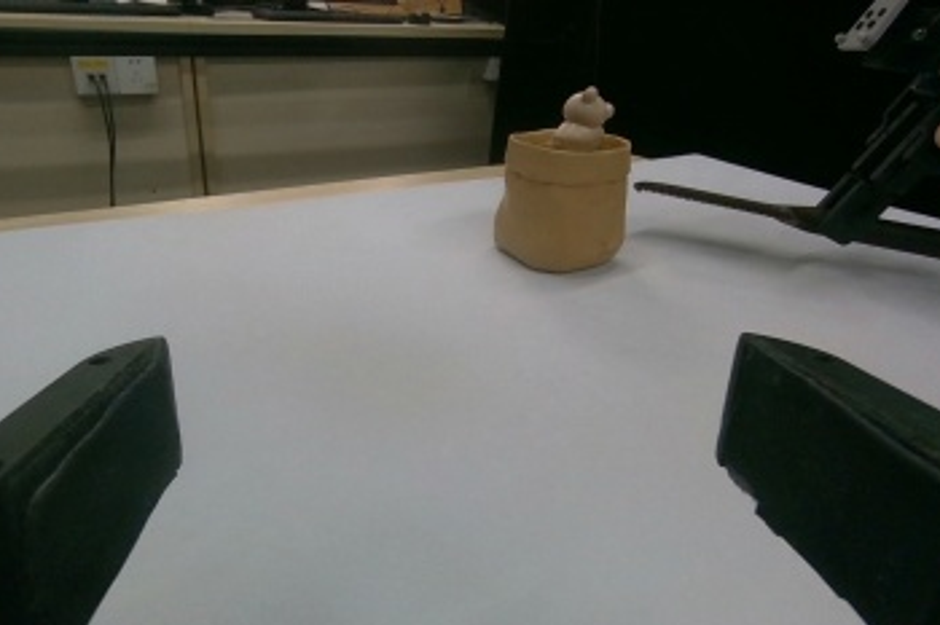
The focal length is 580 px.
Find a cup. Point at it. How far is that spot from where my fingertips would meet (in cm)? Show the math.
Where the fingertips would meet: at (443, 355), depth: about 11.2 cm
Cup: at (565, 202), depth: about 34.6 cm
Forward = object depth - fingertip depth = 34.6 - 11.2 = 23.4 cm
Right of the fingertips: about 9.5 cm
Down from the fingertips: about -7.7 cm
Straight-line distance = sqrt(forward^2 + right^2 + down^2) = sqrt(23.4^2 + 9.5^2 + (-7.7)^2) = 26.4 cm
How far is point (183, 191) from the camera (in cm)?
150.2
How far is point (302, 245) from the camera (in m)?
0.389
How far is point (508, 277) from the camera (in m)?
0.362
